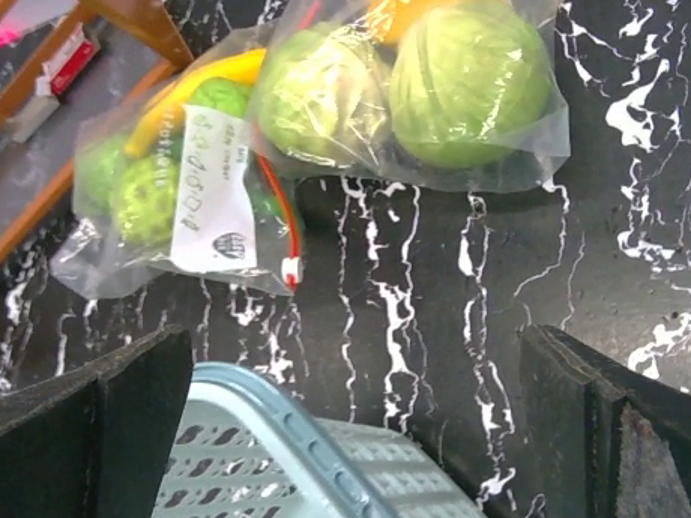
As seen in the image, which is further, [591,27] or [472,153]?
[591,27]

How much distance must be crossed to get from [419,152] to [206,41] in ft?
1.036

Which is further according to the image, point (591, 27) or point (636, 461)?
point (591, 27)

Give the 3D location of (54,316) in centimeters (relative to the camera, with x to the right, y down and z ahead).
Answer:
(-28.2, 5.6, 59.3)

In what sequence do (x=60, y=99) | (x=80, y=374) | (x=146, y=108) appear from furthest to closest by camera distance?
(x=60, y=99) → (x=146, y=108) → (x=80, y=374)

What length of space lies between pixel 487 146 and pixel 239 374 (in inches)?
7.18

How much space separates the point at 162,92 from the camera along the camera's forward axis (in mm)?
494

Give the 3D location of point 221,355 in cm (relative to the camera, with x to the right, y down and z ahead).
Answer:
(-9.6, 7.5, 46.9)

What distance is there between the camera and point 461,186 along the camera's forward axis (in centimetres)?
36.0

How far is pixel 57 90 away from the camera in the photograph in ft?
2.171

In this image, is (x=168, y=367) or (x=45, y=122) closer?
(x=168, y=367)

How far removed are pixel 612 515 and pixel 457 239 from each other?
0.990 ft

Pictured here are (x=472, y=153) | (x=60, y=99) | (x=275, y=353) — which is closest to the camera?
(x=472, y=153)

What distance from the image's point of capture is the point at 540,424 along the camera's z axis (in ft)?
0.421

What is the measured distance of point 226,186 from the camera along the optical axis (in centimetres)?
41.7

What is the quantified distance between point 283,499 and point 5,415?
0.315 m

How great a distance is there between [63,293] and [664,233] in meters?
0.532

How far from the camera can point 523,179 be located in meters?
0.335

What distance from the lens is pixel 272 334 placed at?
1.468ft

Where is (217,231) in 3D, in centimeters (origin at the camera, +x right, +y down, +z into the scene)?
(-8.3, -1.7, 39.0)

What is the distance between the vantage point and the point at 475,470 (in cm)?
34.4

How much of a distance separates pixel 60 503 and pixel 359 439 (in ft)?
0.703

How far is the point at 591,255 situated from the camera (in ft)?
1.107
